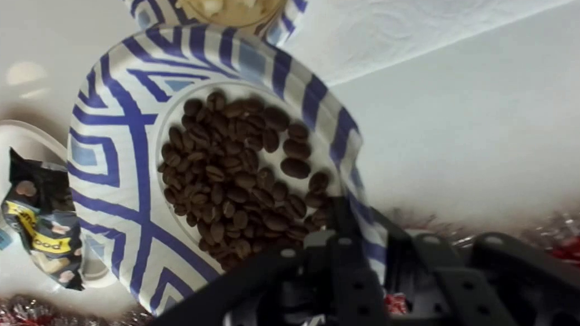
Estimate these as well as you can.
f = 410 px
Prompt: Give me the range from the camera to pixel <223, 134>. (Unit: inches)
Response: ~7 inches

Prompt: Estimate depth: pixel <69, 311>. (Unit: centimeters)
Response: ~65 centimeters

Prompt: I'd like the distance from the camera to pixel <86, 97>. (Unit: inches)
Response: ~7 inches

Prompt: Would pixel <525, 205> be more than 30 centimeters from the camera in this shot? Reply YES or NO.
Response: NO

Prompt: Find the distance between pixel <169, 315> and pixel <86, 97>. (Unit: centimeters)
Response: ~11 centimeters

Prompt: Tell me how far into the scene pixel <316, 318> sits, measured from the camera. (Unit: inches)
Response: ~5 inches

